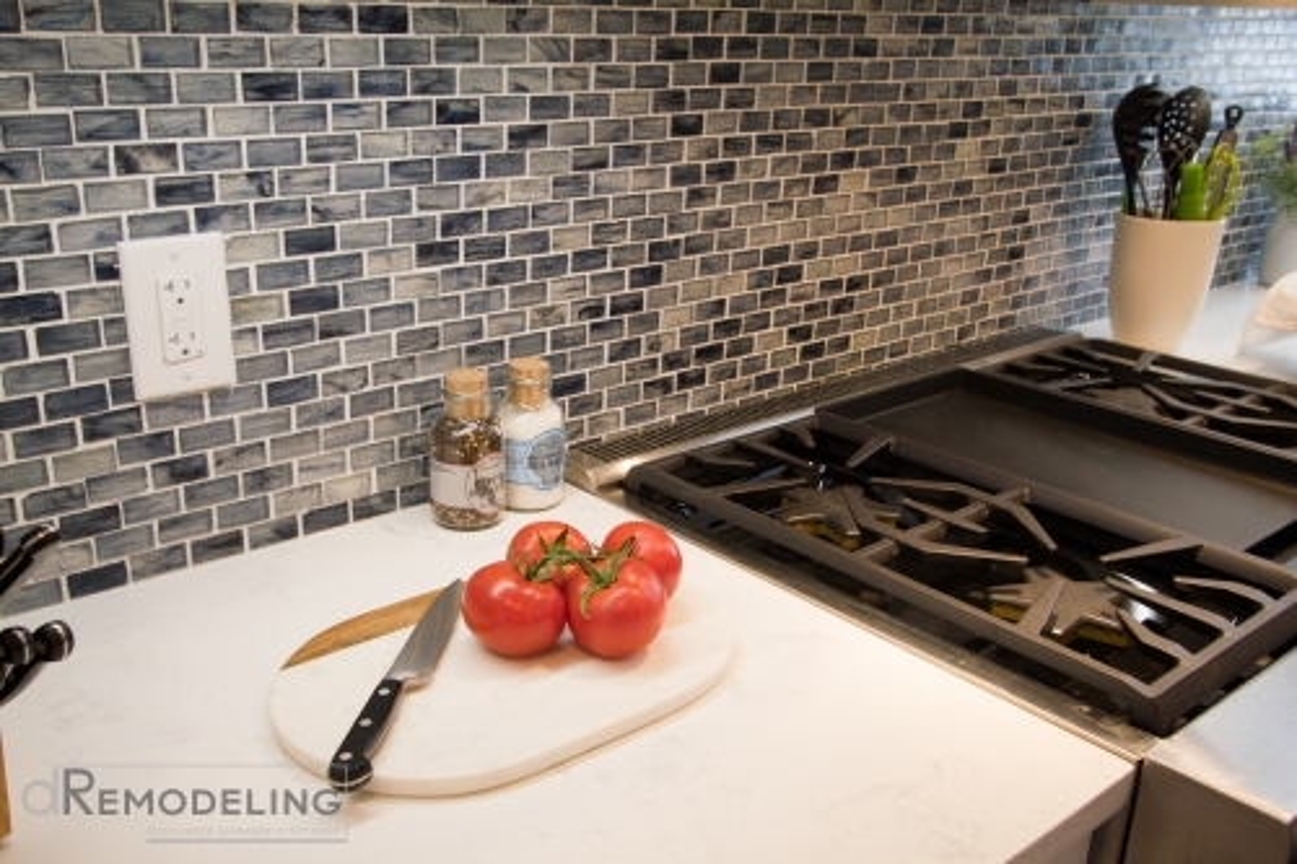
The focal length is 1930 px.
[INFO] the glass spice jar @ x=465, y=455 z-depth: 1.5 metres
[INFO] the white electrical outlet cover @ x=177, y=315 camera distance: 1.4 metres
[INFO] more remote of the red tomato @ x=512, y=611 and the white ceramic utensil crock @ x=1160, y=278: the white ceramic utensil crock
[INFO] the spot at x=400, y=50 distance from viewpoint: 1.5 metres
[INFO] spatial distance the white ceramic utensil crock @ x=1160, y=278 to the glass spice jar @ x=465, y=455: 0.9 metres
